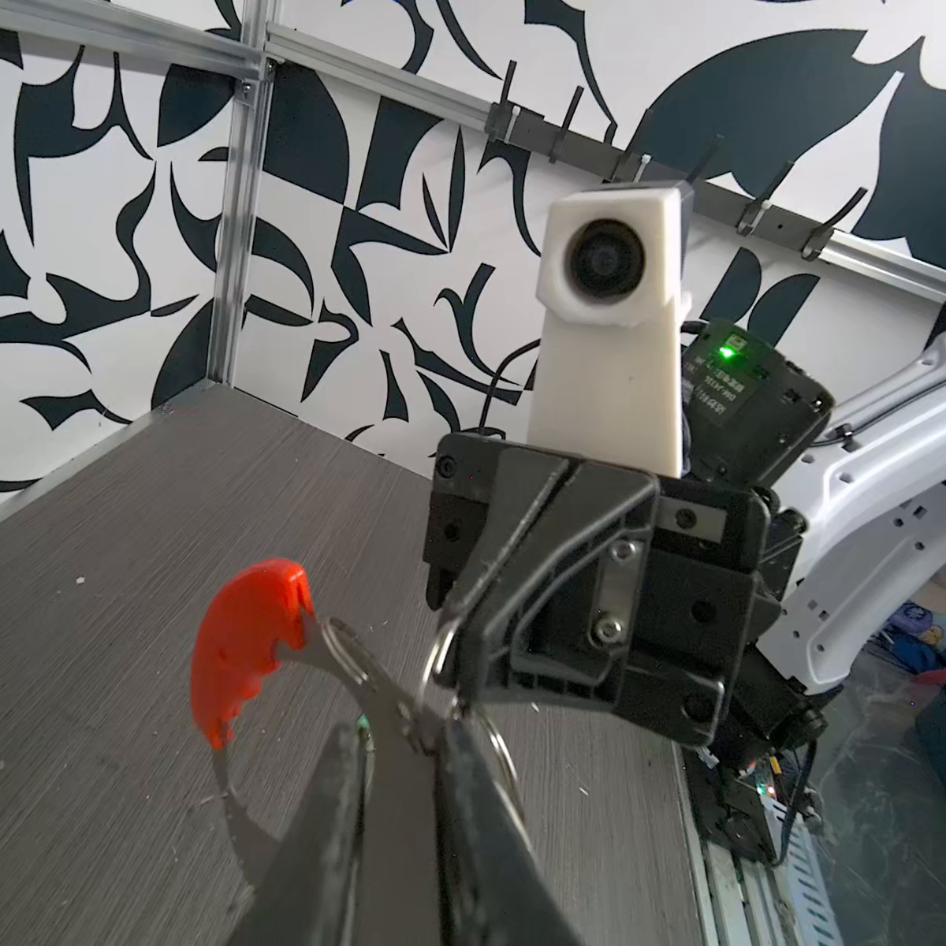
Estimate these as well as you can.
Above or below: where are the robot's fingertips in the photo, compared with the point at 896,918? above
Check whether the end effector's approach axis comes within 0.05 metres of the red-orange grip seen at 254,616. yes
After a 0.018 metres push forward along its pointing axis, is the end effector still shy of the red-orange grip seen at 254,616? yes
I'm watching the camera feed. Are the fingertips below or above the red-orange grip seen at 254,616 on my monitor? below
